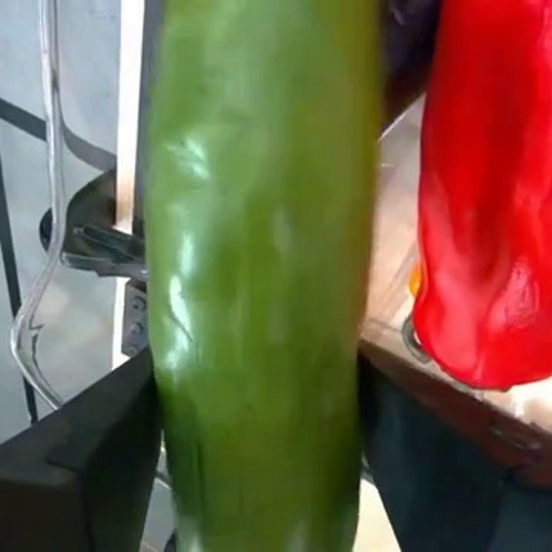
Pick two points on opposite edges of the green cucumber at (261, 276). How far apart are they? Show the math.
Actual span: about 3.9 cm
Edges: (149, 276), (367, 276)
Apparent span = 367 - 149 = 218 px
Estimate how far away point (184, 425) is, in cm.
8.8
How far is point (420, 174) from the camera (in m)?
0.124
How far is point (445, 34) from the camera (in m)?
0.108
